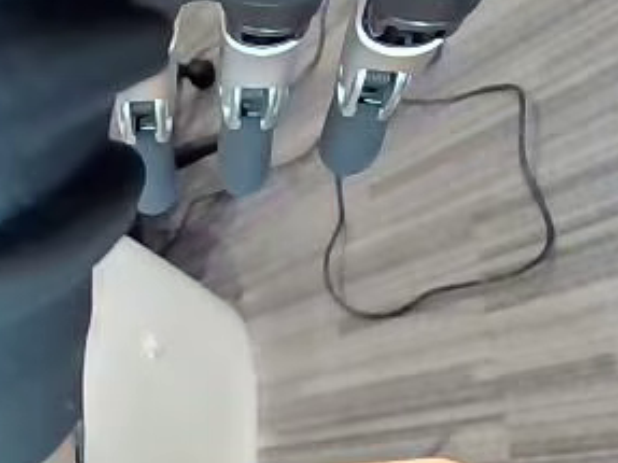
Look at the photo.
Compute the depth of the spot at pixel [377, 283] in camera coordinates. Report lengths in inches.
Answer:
Approximately 34.2in.
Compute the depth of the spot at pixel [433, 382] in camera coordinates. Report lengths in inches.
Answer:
Approximately 31.1in.
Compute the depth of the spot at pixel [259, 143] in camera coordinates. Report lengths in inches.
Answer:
Approximately 5.9in.
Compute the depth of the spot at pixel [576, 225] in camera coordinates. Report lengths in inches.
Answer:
Approximately 29.0in.
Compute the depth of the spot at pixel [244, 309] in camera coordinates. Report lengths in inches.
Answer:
Approximately 38.9in.
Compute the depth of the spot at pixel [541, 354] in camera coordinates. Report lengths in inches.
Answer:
Approximately 28.4in.
